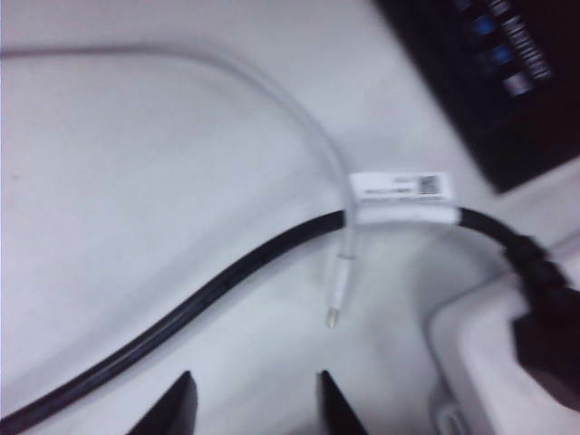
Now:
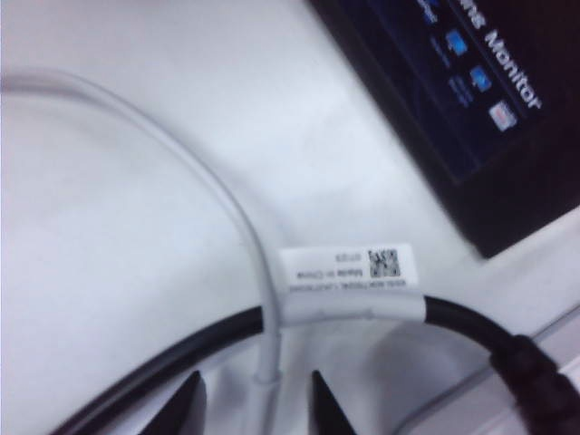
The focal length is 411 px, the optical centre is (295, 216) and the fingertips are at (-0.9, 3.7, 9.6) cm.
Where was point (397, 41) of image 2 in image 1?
[436, 23]
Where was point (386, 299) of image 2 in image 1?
[432, 207]
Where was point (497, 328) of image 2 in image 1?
[508, 230]
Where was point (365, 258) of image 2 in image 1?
[416, 181]
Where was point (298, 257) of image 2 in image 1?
[366, 179]
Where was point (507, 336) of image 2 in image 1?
[514, 236]
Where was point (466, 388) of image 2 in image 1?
[483, 284]
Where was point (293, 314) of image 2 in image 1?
[365, 216]
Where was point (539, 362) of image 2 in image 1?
[536, 252]
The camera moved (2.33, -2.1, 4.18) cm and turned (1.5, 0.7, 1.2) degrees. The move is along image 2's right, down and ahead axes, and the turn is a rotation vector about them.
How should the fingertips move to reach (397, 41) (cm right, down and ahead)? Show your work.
Match in image 1: (436, 23)
Lens distortion: small
With the camera's turn undone = (436, 23) rotated by (-1.5, -0.7, -1.2) degrees = (425, 34)
Parallax in x = 425 − 397 = 28 px
Pixels from centre = 425 − 295 = 130 px
Depth = (focal length × move right − pixels from centre × move ahead) ÷ parallax = (411 × 2.33 − 130 × 4.18) ÷ 28 = (957.63 − 543.4) ÷ 28 = 414.23 ÷ 28 = 14.8 cm
Right of the camera = (x − centre x) × depth ÷ focal length = (397 − 295) × 14.8 ÷ 411 = 3.7 cm
Down from the camera = (y − centre y) × depth ÷ focal length = (41 − 216) × 14.8 ÷ 411 = -6.3 cm
From the fingertips = (right, down, depth) − fingertips = (3.7, -6.3, 14.8) − (-0.9, 3.7, 9.6) = (4.6, -10.0, 5.2) cm
Between the fingers? no
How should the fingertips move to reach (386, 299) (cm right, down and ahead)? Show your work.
Match in image 1: (432, 207)
Lens distortion: small
With the camera's turn undone = (432, 207) rotated by (-1.5, -0.7, -1.2) degrees = (426, 215)
Parallax in y = 215 − 299 = -84 px
Pixels from centre = 215 − 216 = -1 px
Depth = (focal length × move down − pixels from centre × move ahead) ÷ parallax = (411 × (-2.1) − (-1) × 4.18) ÷ (-84) = (-863.1 − (-4.18)) ÷ (-84) = -858.92 ÷ (-84) = 10.2 cm
Right of the camera = (x − centre x) × depth ÷ focal length = (386 − 295) × 10.2 ÷ 411 = 2.3 cm
Down from the camera = (y − centre y) × depth ÷ focal length = (299 − 216) × 10.2 ÷ 411 = 2.1 cm
From the fingertips = (right, down, depth) − fingertips = (2.3, 2.1, 10.2) − (-0.9, 3.7, 9.6) = (3.2, -1.6, 0.6) cm
Between the fingers? maybe
